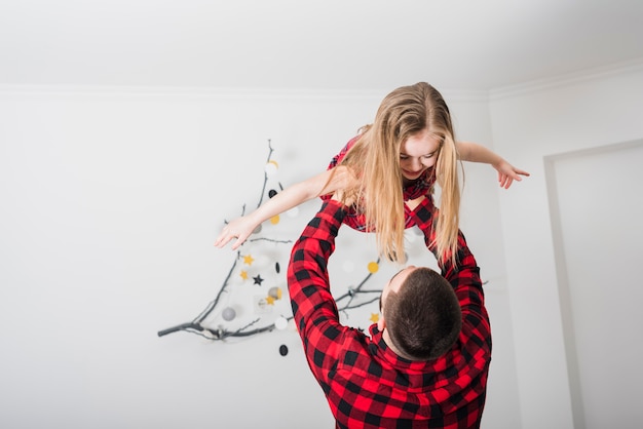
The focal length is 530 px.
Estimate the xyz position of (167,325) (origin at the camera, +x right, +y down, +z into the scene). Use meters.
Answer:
(-0.74, 0.54, 2.55)

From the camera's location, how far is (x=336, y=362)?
1189 millimetres

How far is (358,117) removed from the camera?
290 centimetres

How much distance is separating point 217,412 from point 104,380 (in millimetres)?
548

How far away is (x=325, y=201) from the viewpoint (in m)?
1.53

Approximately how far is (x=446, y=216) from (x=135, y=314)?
5.60 ft

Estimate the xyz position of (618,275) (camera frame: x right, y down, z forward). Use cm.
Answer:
(156, 32, 278)

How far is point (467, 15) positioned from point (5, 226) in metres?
2.26

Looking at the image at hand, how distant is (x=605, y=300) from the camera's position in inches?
110

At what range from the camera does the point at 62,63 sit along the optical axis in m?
2.38

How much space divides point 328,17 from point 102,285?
1.60 metres

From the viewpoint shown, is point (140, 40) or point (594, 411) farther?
point (594, 411)

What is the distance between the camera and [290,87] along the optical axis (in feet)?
9.18

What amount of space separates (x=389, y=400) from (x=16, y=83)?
2.35 meters

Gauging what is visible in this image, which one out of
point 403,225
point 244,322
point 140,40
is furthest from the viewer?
point 244,322

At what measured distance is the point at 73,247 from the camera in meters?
2.52

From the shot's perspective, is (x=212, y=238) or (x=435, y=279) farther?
(x=212, y=238)

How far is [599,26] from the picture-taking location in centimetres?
227

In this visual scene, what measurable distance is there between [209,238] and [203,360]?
0.60 metres

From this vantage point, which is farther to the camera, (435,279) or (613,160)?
(613,160)

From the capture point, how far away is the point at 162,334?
2520 millimetres

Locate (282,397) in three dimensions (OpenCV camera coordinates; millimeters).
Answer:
(-191, 909, 2631)

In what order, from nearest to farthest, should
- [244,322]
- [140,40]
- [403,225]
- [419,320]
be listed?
[419,320]
[403,225]
[140,40]
[244,322]
